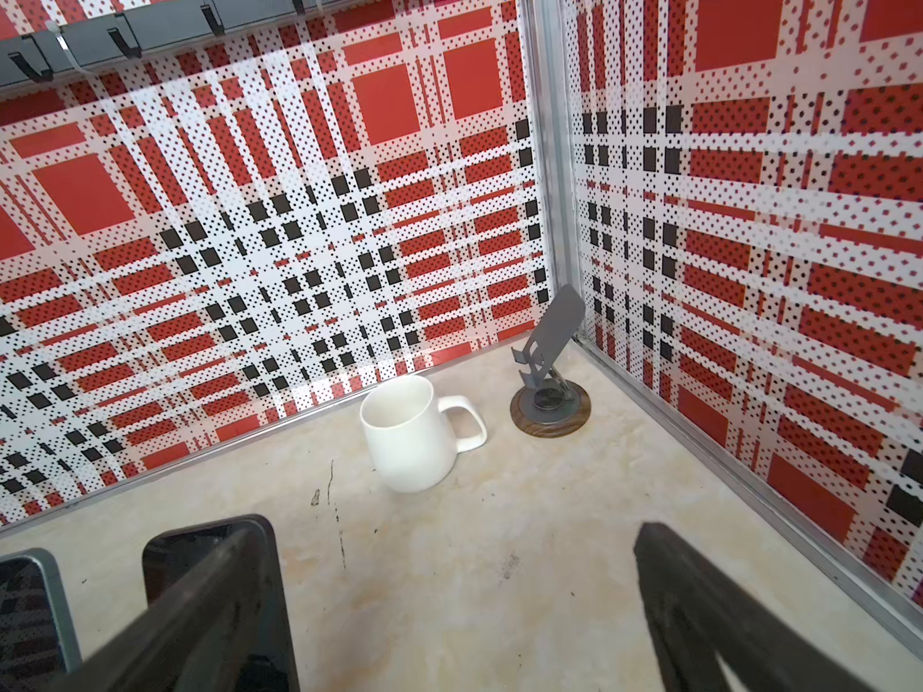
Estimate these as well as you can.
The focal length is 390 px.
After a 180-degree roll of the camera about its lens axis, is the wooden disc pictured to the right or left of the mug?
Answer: Left
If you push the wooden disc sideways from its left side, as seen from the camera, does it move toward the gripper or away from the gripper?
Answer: Away from the gripper
